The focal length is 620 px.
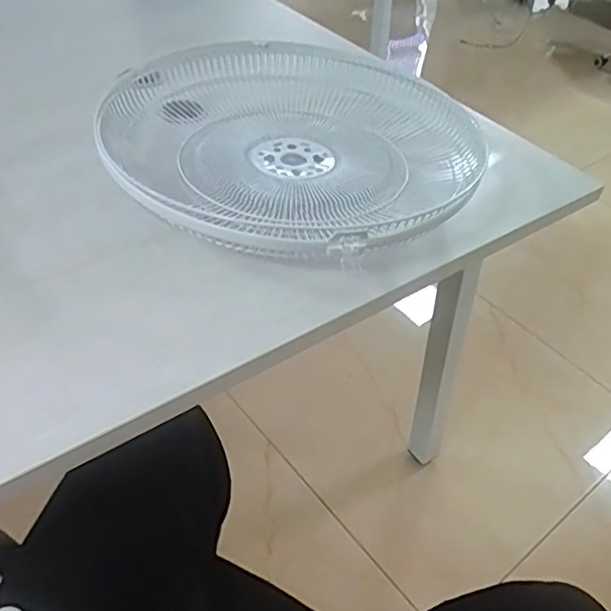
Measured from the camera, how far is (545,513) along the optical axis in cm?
135.4

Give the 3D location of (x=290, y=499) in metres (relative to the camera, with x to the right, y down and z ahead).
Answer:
(-0.033, 0.413, 1.315)

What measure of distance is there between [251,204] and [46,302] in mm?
252

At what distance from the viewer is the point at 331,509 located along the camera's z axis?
1.325m

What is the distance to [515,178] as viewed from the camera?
844 mm

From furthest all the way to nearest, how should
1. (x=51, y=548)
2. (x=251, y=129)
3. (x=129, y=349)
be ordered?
(x=251, y=129) → (x=51, y=548) → (x=129, y=349)

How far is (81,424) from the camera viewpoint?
488mm

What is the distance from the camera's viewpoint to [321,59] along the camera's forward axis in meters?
0.924

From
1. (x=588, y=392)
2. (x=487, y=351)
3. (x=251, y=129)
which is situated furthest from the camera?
(x=487, y=351)

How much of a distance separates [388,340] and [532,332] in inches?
17.83

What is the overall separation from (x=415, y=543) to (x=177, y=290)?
904 mm

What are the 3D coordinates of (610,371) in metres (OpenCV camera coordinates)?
(0.845, 0.183, 1.714)

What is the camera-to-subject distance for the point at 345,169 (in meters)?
0.755

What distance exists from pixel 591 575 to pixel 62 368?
48.56 inches

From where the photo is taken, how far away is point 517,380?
1803 millimetres

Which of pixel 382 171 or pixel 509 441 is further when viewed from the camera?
pixel 509 441

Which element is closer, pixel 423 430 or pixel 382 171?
pixel 382 171

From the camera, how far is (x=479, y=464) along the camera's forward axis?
139.6 centimetres

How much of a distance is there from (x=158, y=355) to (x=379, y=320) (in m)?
1.198

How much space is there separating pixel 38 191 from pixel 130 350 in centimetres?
27.2

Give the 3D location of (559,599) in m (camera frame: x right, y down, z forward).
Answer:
(0.250, 0.290, 0.609)

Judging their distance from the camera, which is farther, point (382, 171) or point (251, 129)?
point (251, 129)

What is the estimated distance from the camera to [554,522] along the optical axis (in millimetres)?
1347
